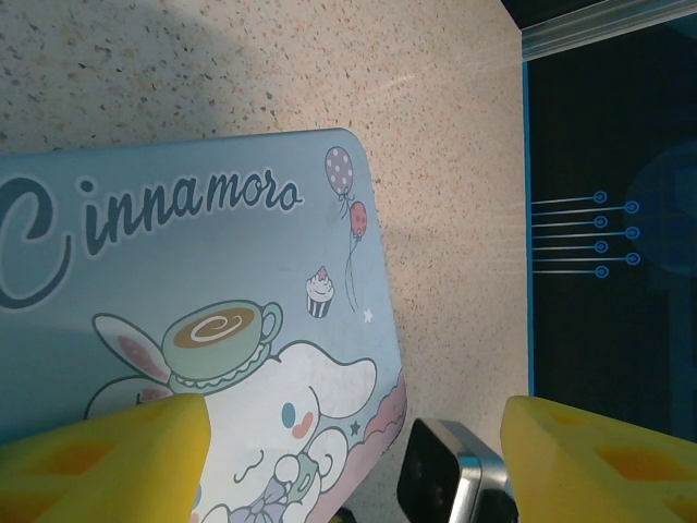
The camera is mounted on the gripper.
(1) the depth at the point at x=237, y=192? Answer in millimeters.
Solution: 118 mm
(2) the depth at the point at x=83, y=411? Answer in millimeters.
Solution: 84 mm
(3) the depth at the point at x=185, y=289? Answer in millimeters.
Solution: 104 mm
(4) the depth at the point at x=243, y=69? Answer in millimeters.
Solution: 211 mm
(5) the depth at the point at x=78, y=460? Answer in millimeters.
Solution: 68 mm
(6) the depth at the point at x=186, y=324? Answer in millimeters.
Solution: 103 mm
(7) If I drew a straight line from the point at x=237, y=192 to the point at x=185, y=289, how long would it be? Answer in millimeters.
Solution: 31 mm
